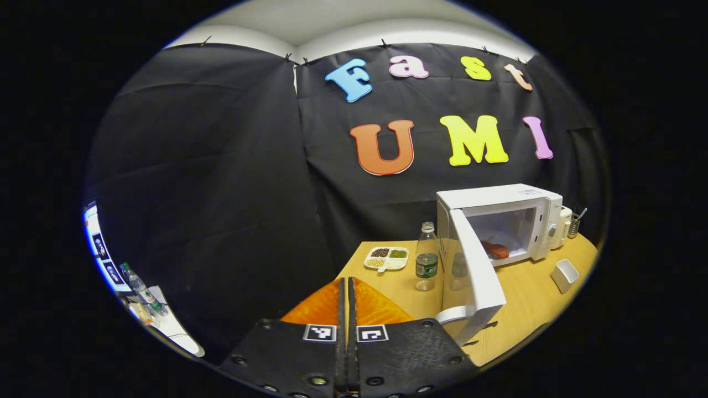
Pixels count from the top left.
> What depth would a depth sensor at the camera report for point column 341, row 116? Measure in mm.
About 842mm from the camera.
> What depth would a depth sensor at the camera report for point column 462, row 219? Measure in mm.
About 318mm from the camera.
> What depth would a depth sensor at the camera report for point column 287, row 81? Measure in mm.
About 762mm from the camera.
> What depth would a depth sensor at the camera report for point column 441, row 194? Measure in mm.
About 566mm from the camera.
> What depth would a depth sensor at the camera report for point column 414, row 92? Measure in mm.
About 727mm from the camera.
> What depth would a depth sensor at the camera report for point column 417, row 134? Measure in mm.
About 770mm from the camera.
> distance point column 287, row 81 and point column 263, row 160
Measure in mm.
Roughly 599mm in a straight line.
> What is the distance between the camera and point column 263, row 160? Measure in mm.
It's 705mm away.
